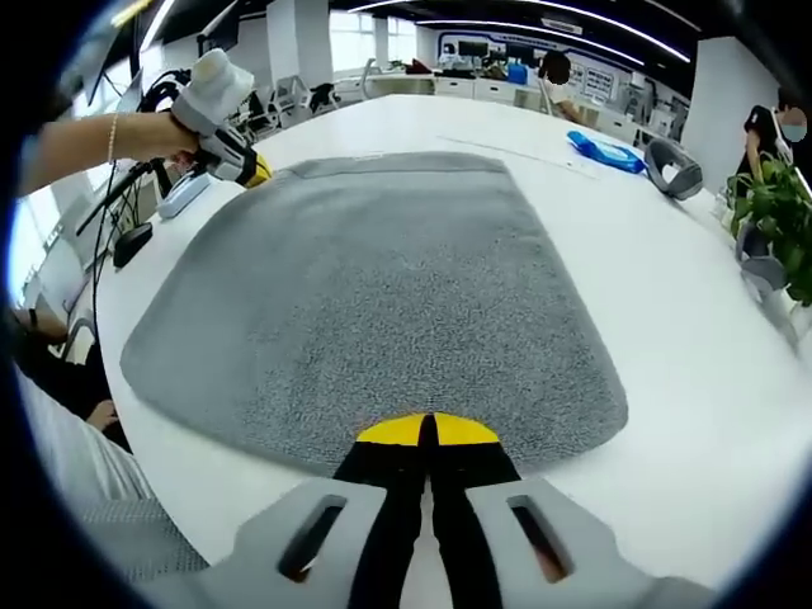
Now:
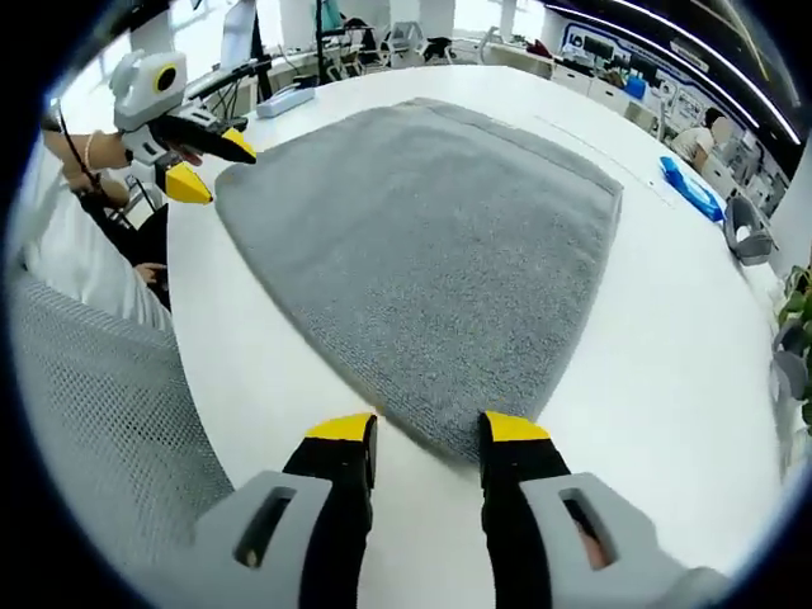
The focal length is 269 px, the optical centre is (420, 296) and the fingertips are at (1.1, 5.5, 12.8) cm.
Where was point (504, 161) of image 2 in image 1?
[398, 192]
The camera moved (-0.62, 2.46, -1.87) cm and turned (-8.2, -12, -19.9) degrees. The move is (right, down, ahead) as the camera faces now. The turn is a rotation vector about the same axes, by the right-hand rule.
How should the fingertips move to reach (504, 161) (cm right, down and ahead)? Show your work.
In image 1: (398, 192)
Lens distortion: too large to triangulate
Estimated depth ≈ 25.2 cm
Right of the camera ≈ 9.0 cm
Down from the camera ≈ -14.4 cm
Offset = (right, down, depth) - fingertips = (9.0, -14.4, 25.2) - (1.1, 5.5, 12.8) = (7.9, -19.9, 12.4) cm
Between the fingers? no
